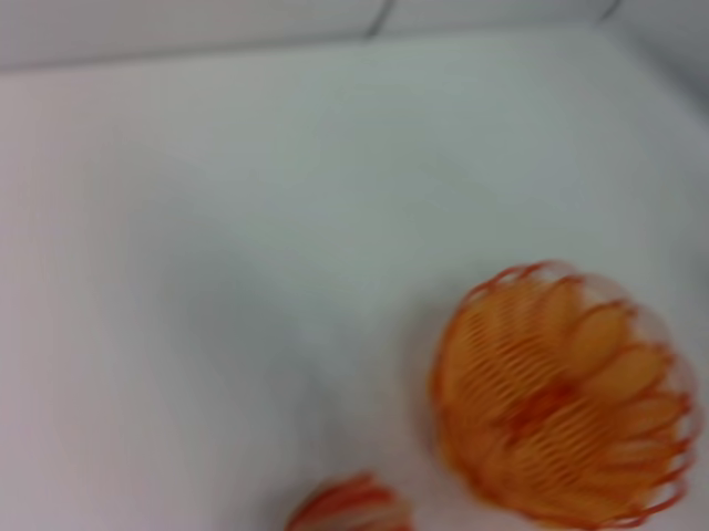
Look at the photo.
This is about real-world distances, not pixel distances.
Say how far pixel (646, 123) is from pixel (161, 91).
48.4cm
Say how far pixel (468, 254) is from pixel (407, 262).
5.2cm
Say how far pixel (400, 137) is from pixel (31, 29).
26.5cm
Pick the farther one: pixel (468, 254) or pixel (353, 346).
Pixel (468, 254)
